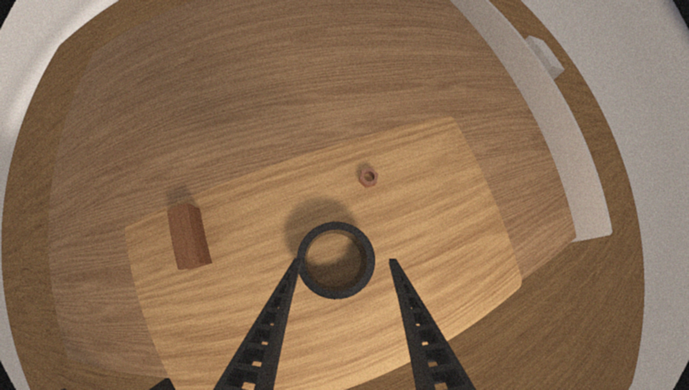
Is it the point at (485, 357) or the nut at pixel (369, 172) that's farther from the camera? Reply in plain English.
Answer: Farther: the point at (485, 357)
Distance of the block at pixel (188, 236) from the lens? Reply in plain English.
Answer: That's 0.270 m.
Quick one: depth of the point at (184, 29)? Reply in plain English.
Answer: It's about 0.425 m away.
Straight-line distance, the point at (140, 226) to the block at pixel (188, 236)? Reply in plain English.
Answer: I'd say 0.142 m.
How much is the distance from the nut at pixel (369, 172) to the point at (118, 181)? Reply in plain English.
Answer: They're about 0.479 m apart.
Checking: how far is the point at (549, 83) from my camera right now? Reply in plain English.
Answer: Its depth is about 0.375 m.
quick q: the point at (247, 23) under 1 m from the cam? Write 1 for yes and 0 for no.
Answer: 1
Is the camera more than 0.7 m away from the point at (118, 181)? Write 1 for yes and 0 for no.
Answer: 0
